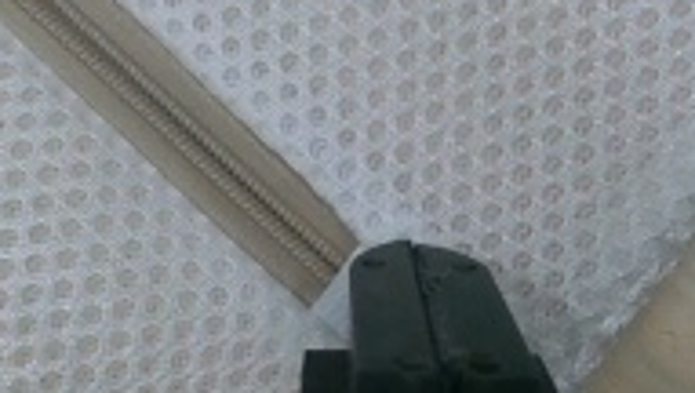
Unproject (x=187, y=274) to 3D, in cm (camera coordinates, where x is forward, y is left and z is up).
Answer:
(10.0, 2.0, -1.0)

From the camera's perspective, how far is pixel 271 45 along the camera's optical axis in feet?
0.384

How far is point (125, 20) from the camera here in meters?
0.119

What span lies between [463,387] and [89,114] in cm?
6.3

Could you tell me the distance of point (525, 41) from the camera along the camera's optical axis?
0.330 feet

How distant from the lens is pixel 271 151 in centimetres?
11.1

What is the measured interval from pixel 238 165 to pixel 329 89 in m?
0.019

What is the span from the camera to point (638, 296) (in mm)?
105

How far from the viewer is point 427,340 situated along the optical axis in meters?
0.074

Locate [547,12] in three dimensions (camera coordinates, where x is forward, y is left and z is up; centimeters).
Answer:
(10.6, -2.6, 2.4)

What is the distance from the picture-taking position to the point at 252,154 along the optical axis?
0.358 ft

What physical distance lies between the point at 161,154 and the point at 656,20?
0.224 ft

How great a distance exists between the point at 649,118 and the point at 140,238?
7.0 cm

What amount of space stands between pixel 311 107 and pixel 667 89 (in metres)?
0.049

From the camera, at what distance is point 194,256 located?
100 millimetres

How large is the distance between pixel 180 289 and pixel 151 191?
13mm

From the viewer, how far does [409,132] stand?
99 millimetres

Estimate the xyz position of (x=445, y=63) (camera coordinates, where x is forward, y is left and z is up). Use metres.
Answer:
(0.103, -0.013, 0.017)
